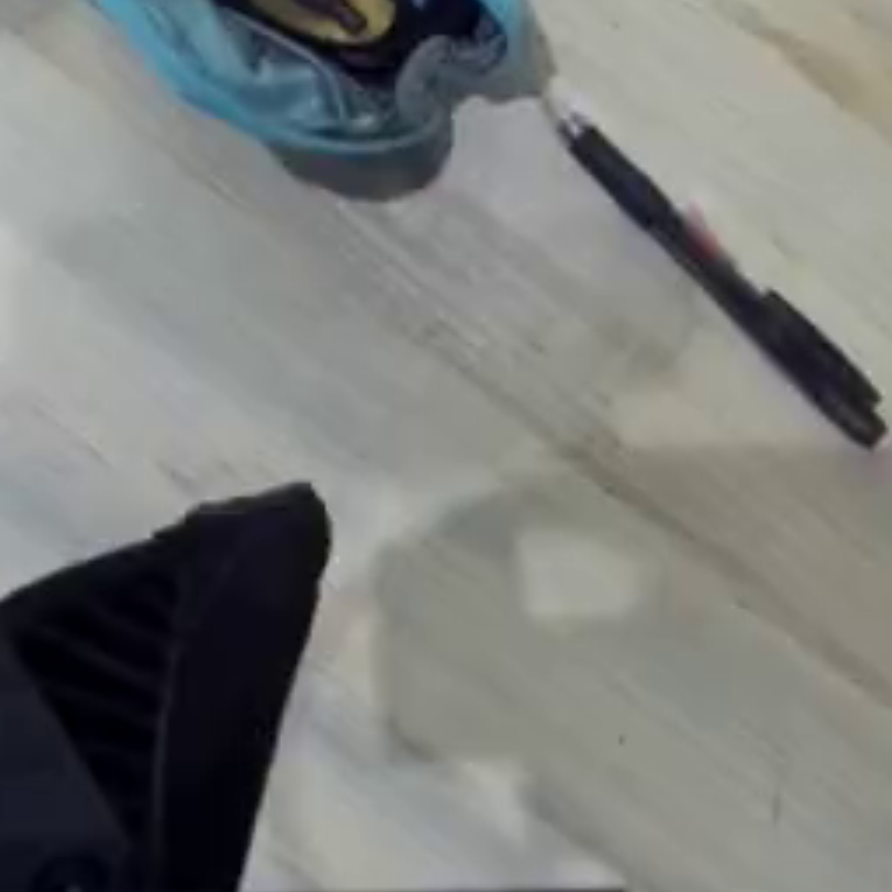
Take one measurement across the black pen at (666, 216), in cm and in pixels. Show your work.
Real span ≈ 14.1 cm
Edges: (550, 100), (883, 434)
Span in the image = √((883 - 550)² + (434 - 100)²) = 472 px
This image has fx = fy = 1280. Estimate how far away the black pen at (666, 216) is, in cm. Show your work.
Distance from the camera = focal length × real span / span in the image = 1280 × 14.1 / 472 = 38.2 cm
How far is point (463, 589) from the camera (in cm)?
38.3
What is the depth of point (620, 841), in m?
0.384
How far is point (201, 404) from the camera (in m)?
0.380
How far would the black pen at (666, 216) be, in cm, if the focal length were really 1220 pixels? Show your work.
Distance from the camera = focal length × real span / span in the image = 1220 × 14.1 / 472 = 36.4 cm
